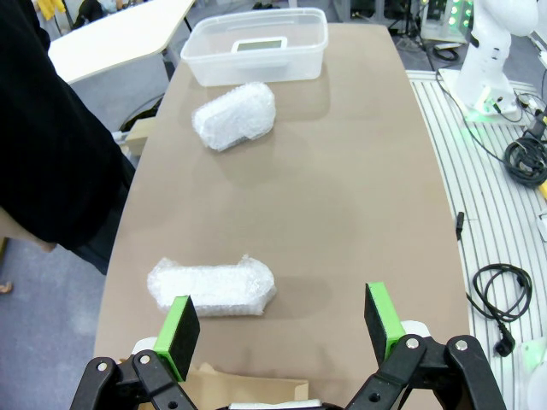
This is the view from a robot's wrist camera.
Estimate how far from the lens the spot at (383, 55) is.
Roughly 69.2 centimetres.
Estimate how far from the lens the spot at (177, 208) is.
Roughly 54.0 centimetres.
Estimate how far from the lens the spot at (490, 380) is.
Roughly 6.7 centimetres.
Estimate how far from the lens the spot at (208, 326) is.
Roughly 43.2 centimetres.
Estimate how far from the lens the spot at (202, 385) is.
Roughly 38.4 centimetres.
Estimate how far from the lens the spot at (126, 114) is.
Roughly 205.8 centimetres.
